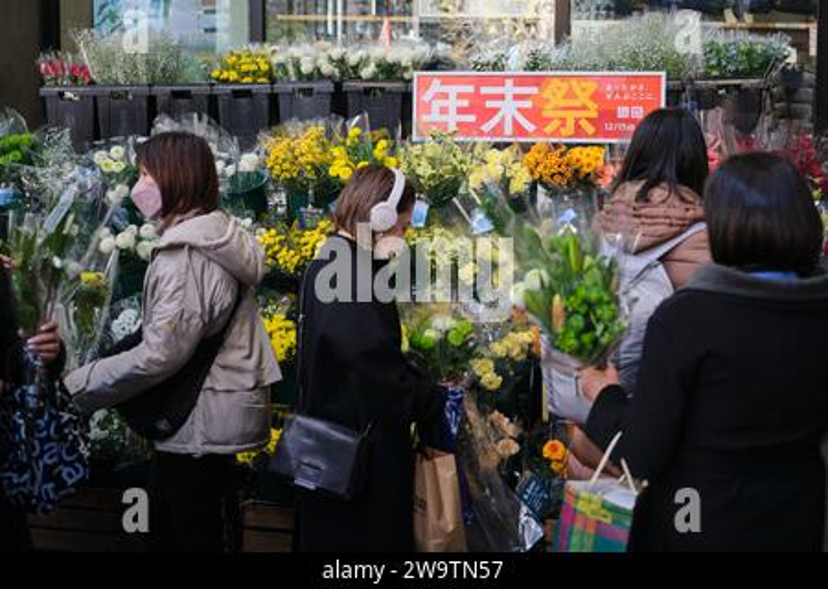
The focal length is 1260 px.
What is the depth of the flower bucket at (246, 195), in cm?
562.1
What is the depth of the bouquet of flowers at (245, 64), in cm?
716.4
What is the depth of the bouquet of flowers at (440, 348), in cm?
418.0
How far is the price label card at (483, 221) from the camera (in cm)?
480.5
